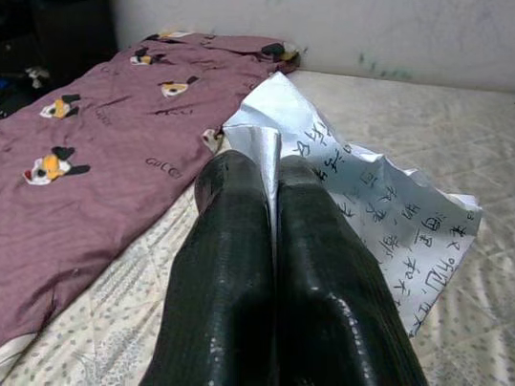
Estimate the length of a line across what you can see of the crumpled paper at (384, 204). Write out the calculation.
Real size: about 7.4 cm
Endpoints: (266, 79), (451, 276)
Apparent size = sqrt((451 - 266)^2 + (276 - 79)^2) = 270 px
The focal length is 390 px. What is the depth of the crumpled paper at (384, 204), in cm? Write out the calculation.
Distance = focal length * real size / apparent size = 390 * 7.4 / 270 = 10.7 cm
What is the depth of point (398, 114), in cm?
101.4
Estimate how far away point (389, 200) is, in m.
0.107
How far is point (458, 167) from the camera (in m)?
0.797
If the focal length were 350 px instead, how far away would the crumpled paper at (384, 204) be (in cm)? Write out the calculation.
Distance = focal length * real size / apparent size = 350 * 7.4 / 270 = 9.6 cm
